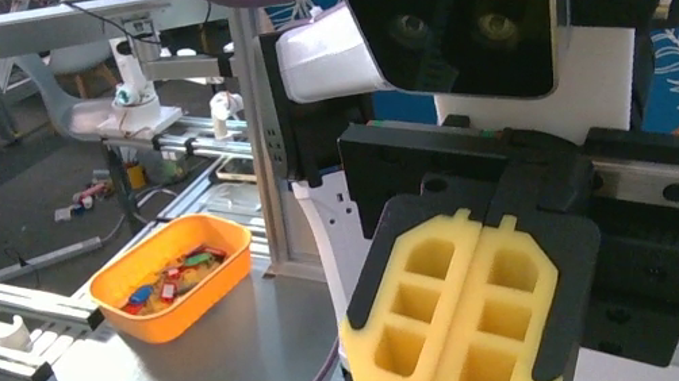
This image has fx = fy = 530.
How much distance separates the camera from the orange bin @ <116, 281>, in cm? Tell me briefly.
In this image, the depth of the orange bin @ <116, 281> is roughly 81.8cm.
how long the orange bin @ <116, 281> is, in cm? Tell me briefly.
End to end, the orange bin @ <116, 281> spans about 24.9cm.
